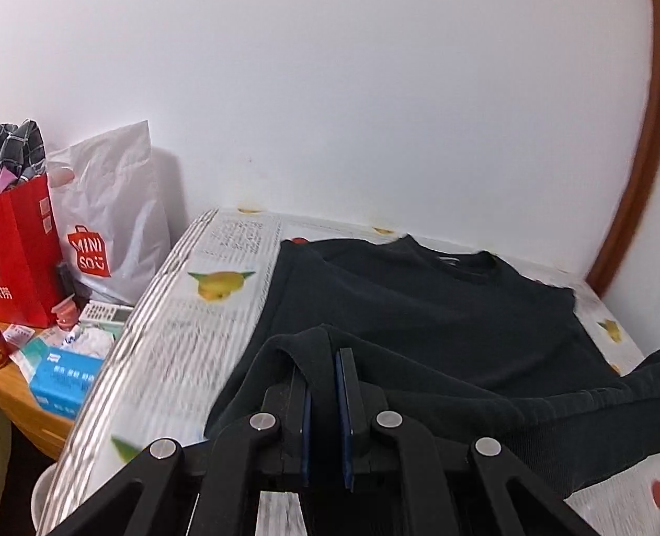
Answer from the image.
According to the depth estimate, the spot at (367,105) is 48cm from the camera.
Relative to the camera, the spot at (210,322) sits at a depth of 32cm.
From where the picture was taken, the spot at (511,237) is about 61cm away.
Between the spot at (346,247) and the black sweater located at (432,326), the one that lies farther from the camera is the spot at (346,247).
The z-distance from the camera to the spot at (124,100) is 44cm.
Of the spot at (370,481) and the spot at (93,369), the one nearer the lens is the spot at (370,481).
